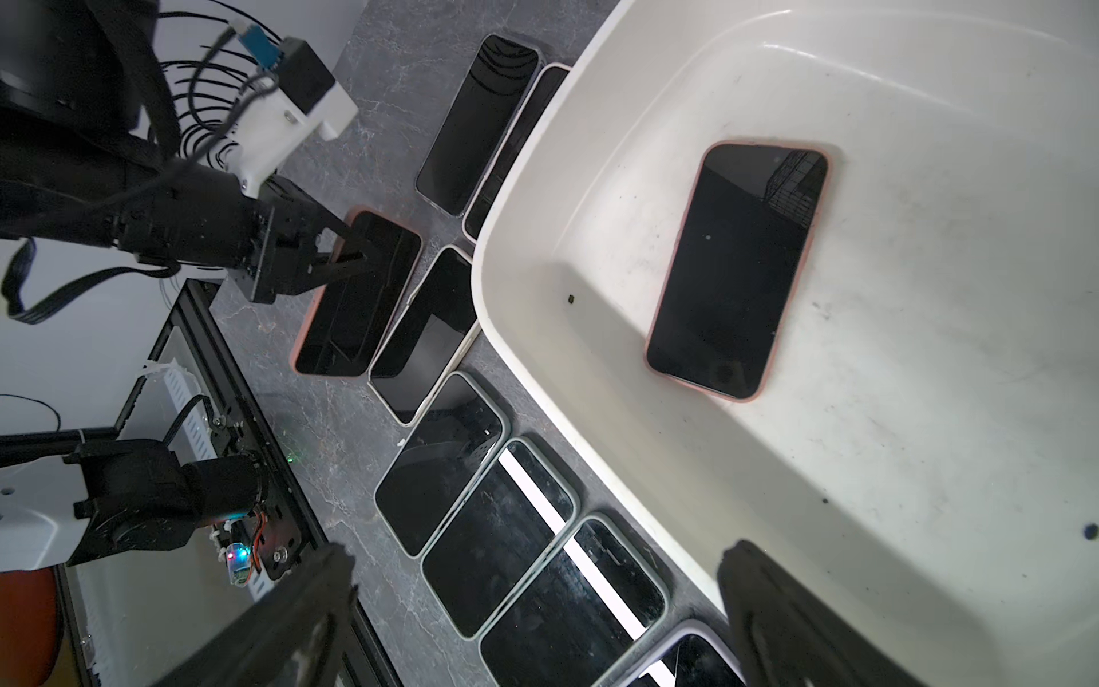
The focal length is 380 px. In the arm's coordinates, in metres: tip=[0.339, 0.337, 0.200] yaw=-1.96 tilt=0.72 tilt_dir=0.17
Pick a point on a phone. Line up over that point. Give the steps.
Phone: at (738, 268)
Spot straight below the gripper: (633, 479)
Offset right in the picture ≈ 0.055 m
Offset up in the picture ≈ 0.113 m
Picture right, in the arm's axes = (cos(yaw), sin(yaw)) = (cos(-1.96), sin(-1.96)) = (-0.379, -0.925)
Picture up, in the arm's axes = (-sin(yaw), cos(yaw)) = (0.925, -0.379)
Move = offset right × picture right + offset up × picture up = 0.055 × (-0.379, -0.925) + 0.113 × (0.925, -0.379) = (0.084, -0.094) m
New position = tip + move = (0.339, 0.337) + (0.084, -0.094) = (0.423, 0.243) m
Length of the move = √(0.084² + (-0.094)²) = 0.126 m
Lined up to begin with (within 0.02 m)? 0.126 ≥ 0.02, so no
